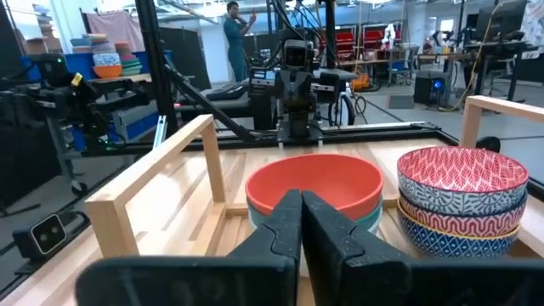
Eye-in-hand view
Q1. Quick one: depth of the point at 447,45?
A1. The range from the camera to the point at 447,45 is 5331 mm.

Q2. Which of these two is further from the camera: the point at 72,271, the point at 479,48?
A2. Comparing the point at 479,48 and the point at 72,271, the more distant object is the point at 479,48.

Q3. checking depth order, the point at 301,283 or the point at 18,221 nearer the camera?
A3. Between the point at 301,283 and the point at 18,221, the one that comes first in depth is the point at 301,283.

Q4. I need the actual distance from the point at 402,207 to the point at 447,45, not the on-screen one.
A4. The distance from the point at 402,207 to the point at 447,45 is 6334 mm.

Q5. which is nearer, the point at 402,207 or the point at 265,224
A5. The nearer to the camera, of the point at 402,207 and the point at 265,224, is the point at 265,224.

